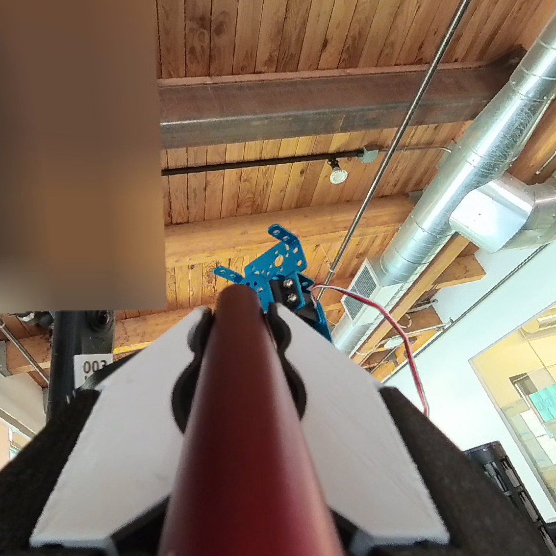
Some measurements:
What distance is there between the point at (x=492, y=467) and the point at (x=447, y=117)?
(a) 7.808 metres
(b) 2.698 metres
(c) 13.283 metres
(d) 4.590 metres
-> (b) 2.698 metres
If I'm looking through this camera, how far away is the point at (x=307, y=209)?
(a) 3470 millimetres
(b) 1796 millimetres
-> (a) 3470 millimetres
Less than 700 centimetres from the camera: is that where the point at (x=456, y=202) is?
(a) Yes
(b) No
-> (a) Yes
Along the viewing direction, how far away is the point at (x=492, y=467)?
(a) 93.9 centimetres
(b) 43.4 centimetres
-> (b) 43.4 centimetres
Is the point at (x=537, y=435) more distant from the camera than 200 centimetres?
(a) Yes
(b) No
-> (a) Yes
